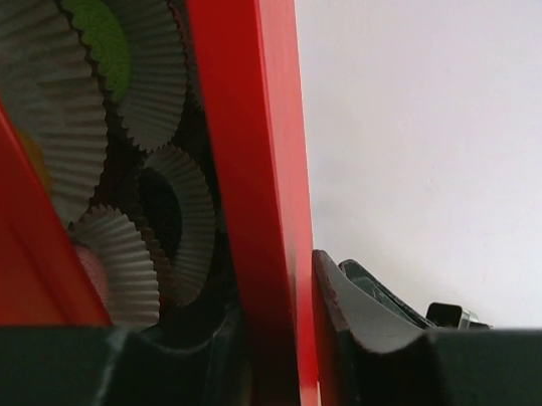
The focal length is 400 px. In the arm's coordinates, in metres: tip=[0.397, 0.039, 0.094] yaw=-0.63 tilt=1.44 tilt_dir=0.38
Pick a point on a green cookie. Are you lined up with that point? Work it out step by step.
Green cookie: at (100, 33)
Spot straight below the gripper: (114, 253)
Error right in the picture ≈ -0.006 m
Error up in the picture ≈ 0.097 m
Picture right, in the arm's axes = (cos(yaw), sin(yaw)) = (cos(-0.63), sin(-0.63)) = (0.808, -0.589)
Picture up, in the arm's axes = (-sin(yaw), cos(yaw)) = (0.589, 0.808)
Move = error right · picture right + error up · picture up = -0.006 · (0.808, -0.589) + 0.097 · (0.589, 0.808) = (0.052, 0.082) m
New position = tip + move = (0.397, 0.039) + (0.052, 0.082) = (0.449, 0.121) m
Length of the move = √(0.052² + 0.082²) = 0.097 m
Lined up (within 0.02 m)? 0.097 ≥ 0.02, so no
